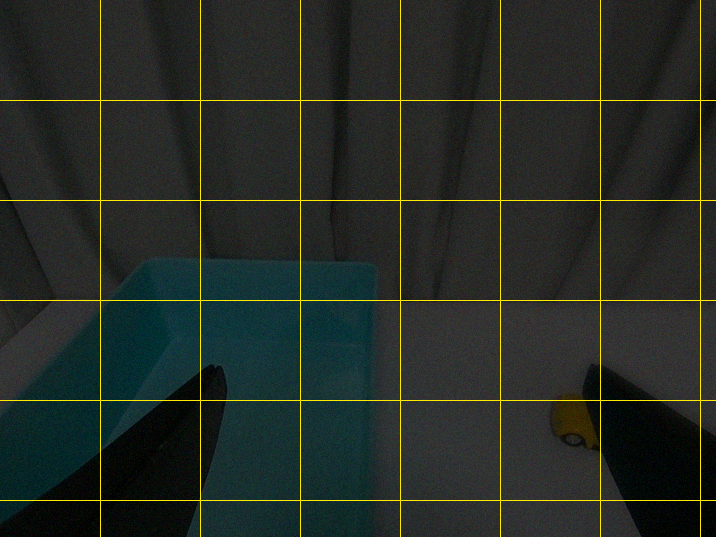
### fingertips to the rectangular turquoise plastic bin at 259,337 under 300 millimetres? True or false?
false

